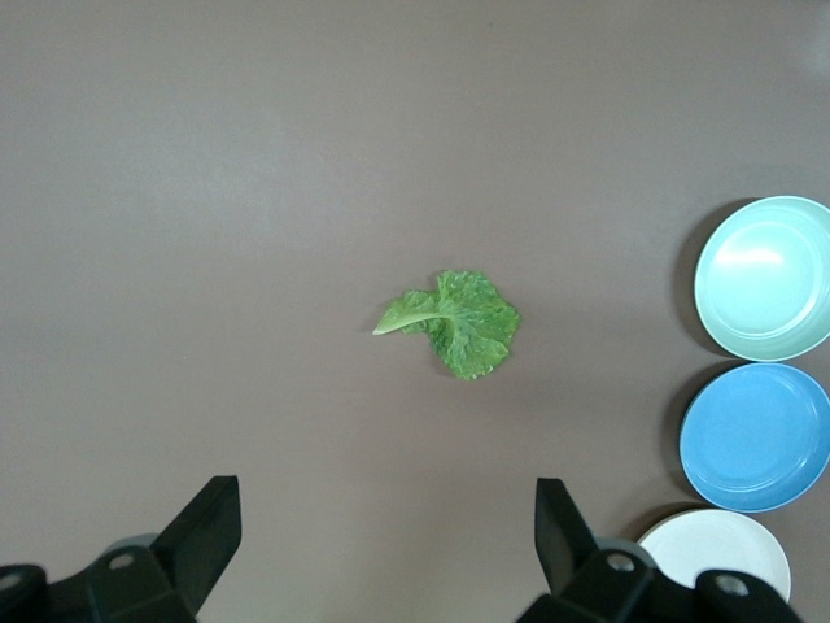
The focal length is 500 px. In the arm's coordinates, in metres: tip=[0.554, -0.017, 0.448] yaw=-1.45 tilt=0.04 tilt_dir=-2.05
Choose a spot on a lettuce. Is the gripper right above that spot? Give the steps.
Lettuce: at (464, 317)
Where the gripper would land: (399, 328)
Offset right in the picture ~ 0.078 m
Offset up in the picture ~ 0.014 m
Picture right, in the arm's axes = (cos(yaw), sin(yaw)) = (cos(-1.45), sin(-1.45)) = (0.121, -0.993)
Picture up, in the arm's axes = (-sin(yaw), cos(yaw)) = (0.993, 0.121)
Move = offset right * picture right + offset up * picture up = 0.078 * (0.121, -0.993) + 0.014 * (0.993, 0.121) = (0.023, -0.076) m
Target = tip + move = (0.554, -0.017) + (0.023, -0.076) = (0.577, -0.093) m
Length of the move = sqrt(0.023**2 + (-0.076)**2) = 0.079 m
Lined up (within 0.02 m)? 0.079 >= 0.02, so no
